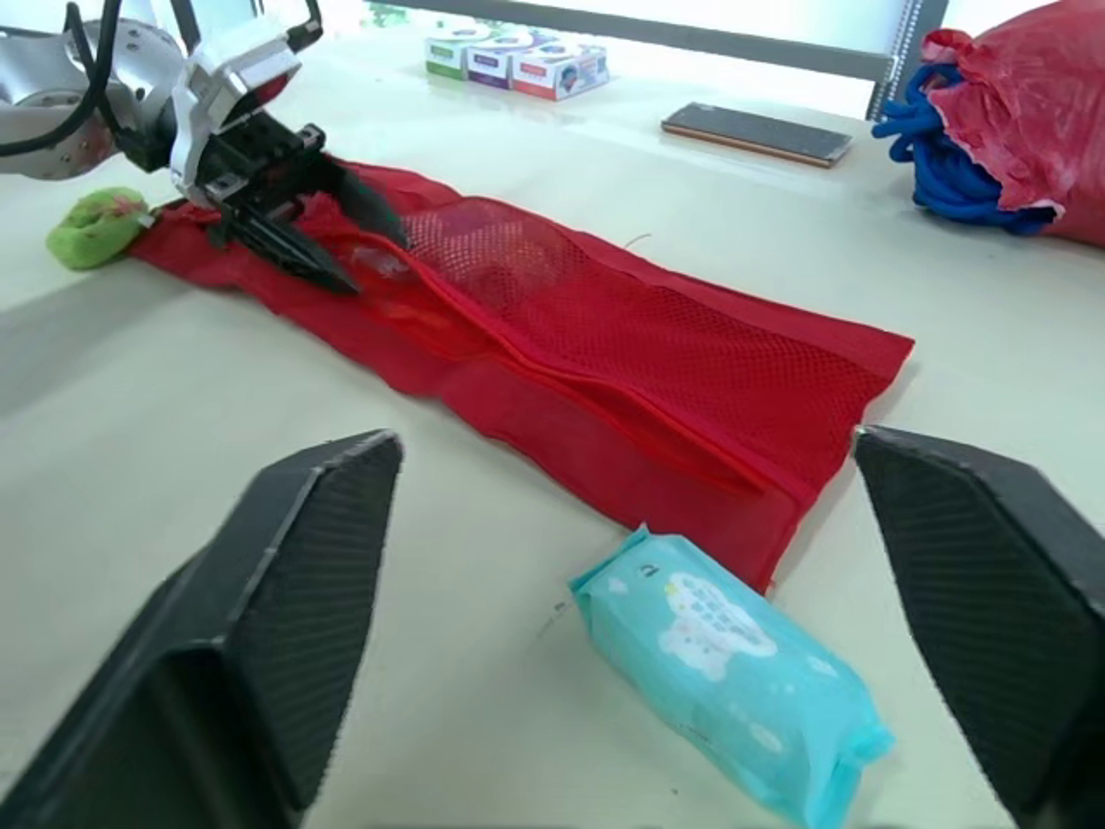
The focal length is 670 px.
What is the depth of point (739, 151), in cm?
55.6
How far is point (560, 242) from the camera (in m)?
0.397
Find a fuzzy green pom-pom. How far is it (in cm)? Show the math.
Position in the image: (109, 216)
Edges: (63, 263), (135, 191)
Apparent size = √((135 − 63)² + (263 − 191)²) = 102 px
True size ≈ 6.4 cm
Distance from the camera = focal length × true size ÷ apparent size = 670 × 6.4 ÷ 102 = 42.0 cm
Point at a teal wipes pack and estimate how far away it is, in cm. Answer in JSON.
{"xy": [781, 715], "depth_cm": 18.0}
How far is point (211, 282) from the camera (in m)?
0.394
